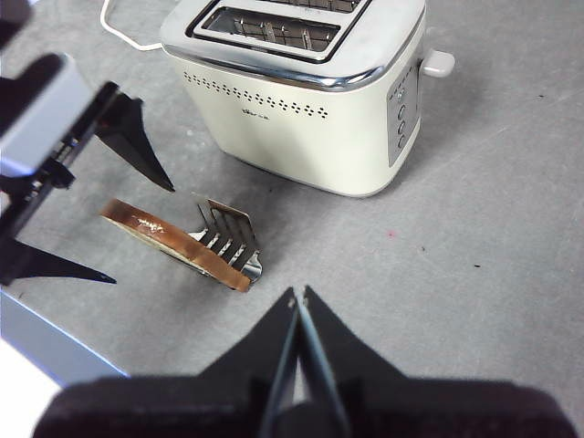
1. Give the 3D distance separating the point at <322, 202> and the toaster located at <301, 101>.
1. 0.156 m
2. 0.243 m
1
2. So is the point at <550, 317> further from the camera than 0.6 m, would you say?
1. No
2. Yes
1
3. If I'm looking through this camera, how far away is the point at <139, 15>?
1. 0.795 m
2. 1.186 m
1
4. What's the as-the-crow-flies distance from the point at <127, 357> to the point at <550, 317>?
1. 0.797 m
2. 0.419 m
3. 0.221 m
2
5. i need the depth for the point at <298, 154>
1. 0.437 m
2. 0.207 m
1
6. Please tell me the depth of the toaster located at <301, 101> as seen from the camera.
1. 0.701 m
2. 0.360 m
2
